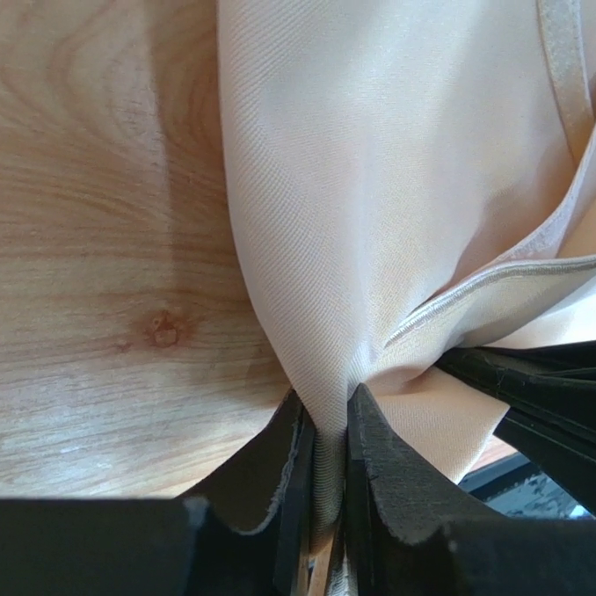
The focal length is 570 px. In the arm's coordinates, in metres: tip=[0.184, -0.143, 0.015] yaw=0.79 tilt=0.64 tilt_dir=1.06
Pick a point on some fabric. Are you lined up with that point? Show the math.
Fabric: at (483, 146)
Spot straight below the gripper: (303, 366)
Offset right in the image ~ 0.052 m
Offset up in the image ~ 0.051 m
Image right, in the arm's axes = (cos(yaw), sin(yaw)) = (cos(0.79), sin(0.79)) = (0.704, 0.710)
Image up, in the arm's axes = (-sin(yaw), cos(yaw)) = (-0.710, 0.704)
Move = offset right * image right + offset up * image up = 0.052 * (0.704, 0.710) + 0.051 * (-0.710, 0.704) = (0.000, 0.073) m
Goal = tip + move = (0.184, -0.143) + (0.000, 0.073) = (0.184, -0.070) m
Length of the move = sqrt(0.000**2 + 0.073**2) = 0.073 m
Lined up (within 0.02 m)? 0.073 >= 0.02, so no
